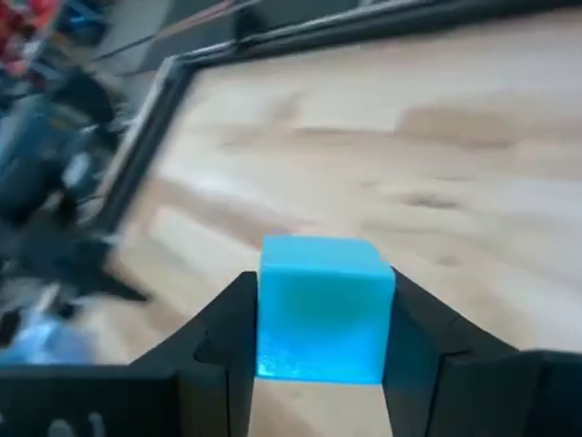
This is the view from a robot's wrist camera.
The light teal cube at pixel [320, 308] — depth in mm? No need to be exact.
90 mm
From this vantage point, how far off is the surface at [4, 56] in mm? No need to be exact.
4056 mm
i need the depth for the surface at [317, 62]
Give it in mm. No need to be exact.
432 mm
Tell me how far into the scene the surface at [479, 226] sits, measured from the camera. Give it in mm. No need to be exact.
249 mm
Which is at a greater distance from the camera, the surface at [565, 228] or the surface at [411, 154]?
The surface at [411, 154]
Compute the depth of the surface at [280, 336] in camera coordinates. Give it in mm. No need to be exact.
92 mm
